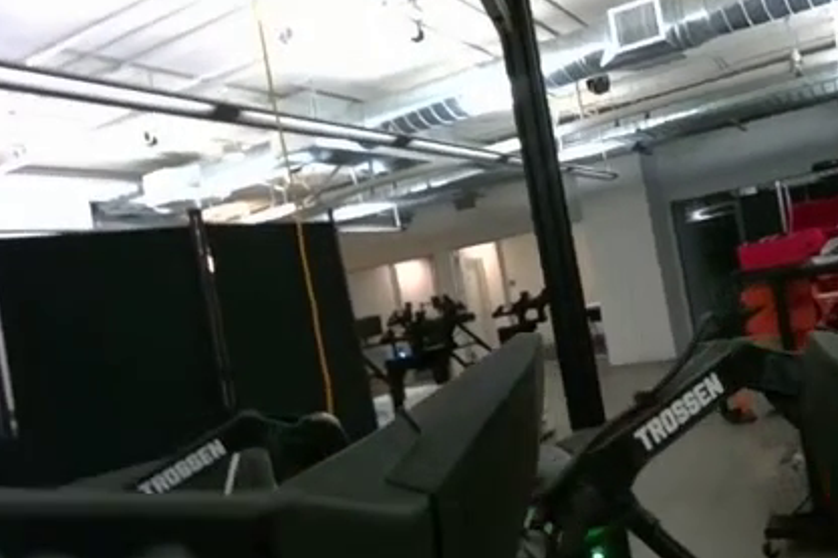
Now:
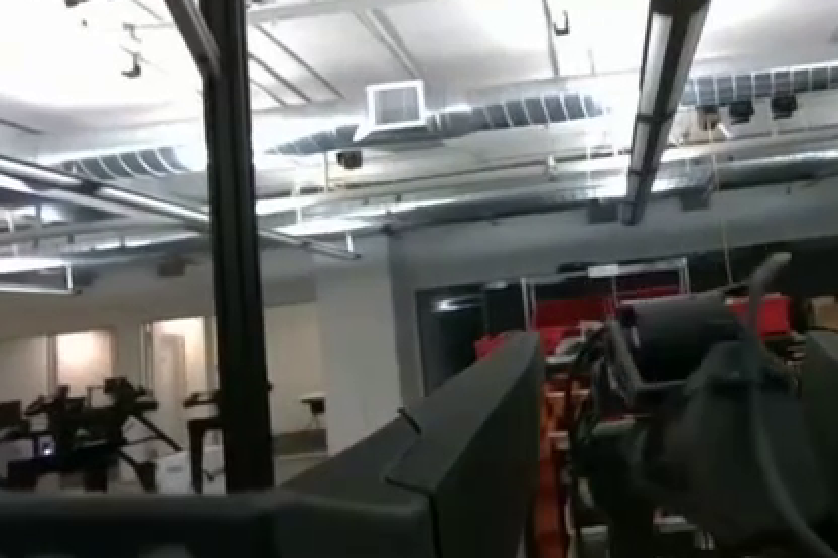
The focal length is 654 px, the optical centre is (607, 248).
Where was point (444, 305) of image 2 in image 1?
[697, 215]
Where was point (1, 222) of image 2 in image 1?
[348, 177]
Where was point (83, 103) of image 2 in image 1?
[387, 71]
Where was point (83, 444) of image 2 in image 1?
[427, 348]
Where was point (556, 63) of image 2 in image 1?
out of view
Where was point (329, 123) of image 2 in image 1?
[577, 53]
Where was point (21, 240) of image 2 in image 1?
[362, 190]
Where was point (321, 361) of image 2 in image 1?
[592, 275]
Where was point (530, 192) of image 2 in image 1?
[776, 91]
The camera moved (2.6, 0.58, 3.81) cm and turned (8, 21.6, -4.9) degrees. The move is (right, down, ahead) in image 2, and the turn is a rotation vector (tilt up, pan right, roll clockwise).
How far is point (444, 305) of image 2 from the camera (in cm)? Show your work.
Match in image 1: (697, 215)
Lens distortion: small
With the camera's turn undone = (697, 215) rotated by (-8, -21.6, 4.9) degrees = (445, 305)
Parallax in x = 445 - 444 = 1 px, too small to triangulate
Depth ~ 527.7 cm
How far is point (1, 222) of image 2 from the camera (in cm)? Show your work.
Match in image 1: (348, 177)
Lens distortion: too large to triangulate
Depth ~ 439.1 cm
